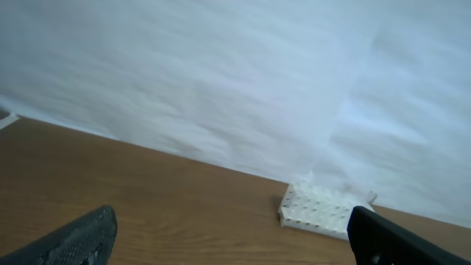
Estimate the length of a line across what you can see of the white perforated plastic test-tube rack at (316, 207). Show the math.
Real size ≈ 10.1 cm
Opposite edges: (321, 233), (329, 189)
Size in pixels = √((329 − 321)² + (233 − 189)²) = 45 px
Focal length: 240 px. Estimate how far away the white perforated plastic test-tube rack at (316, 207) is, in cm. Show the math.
Depth = focal length × real size ÷ size in pixels = 240 × 10.1 ÷ 45 = 53.9 cm
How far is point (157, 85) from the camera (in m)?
0.607
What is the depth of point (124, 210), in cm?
44.1
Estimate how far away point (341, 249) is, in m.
0.502
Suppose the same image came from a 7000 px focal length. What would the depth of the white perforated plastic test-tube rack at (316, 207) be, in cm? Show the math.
Depth = focal length × real size ÷ size in pixels = 7000 × 10.1 ÷ 45 = 1571.1 cm
